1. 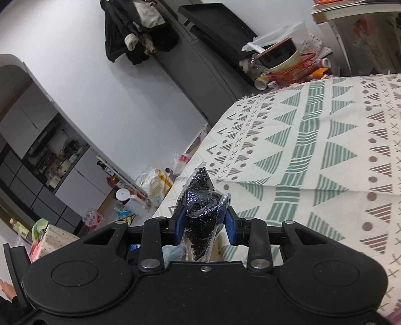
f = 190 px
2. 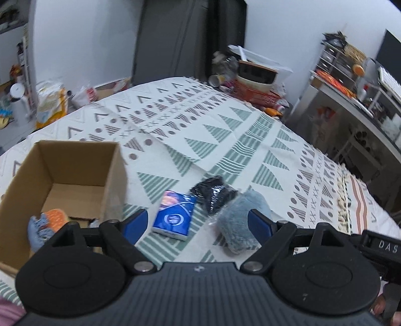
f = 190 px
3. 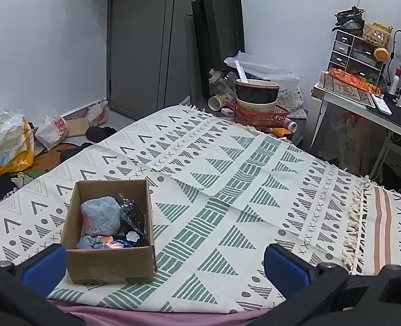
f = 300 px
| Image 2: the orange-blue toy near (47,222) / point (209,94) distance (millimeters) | 604 |
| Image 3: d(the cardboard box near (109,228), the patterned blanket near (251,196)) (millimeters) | 356 |
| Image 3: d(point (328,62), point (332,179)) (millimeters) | 629 |
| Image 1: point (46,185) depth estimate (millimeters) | 1906 |
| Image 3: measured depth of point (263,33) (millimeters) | 1317 |
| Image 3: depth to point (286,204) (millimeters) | 733 |
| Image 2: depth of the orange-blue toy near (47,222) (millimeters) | 175 |
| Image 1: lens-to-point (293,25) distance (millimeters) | 533 |
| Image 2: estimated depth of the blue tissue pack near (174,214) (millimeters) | 259 |
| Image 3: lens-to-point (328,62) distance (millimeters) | 1206 |
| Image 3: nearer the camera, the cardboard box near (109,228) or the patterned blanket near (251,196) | cardboard box |
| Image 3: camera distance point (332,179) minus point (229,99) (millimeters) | -393 |
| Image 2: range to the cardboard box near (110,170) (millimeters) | 201 |
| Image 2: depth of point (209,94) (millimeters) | 624 |
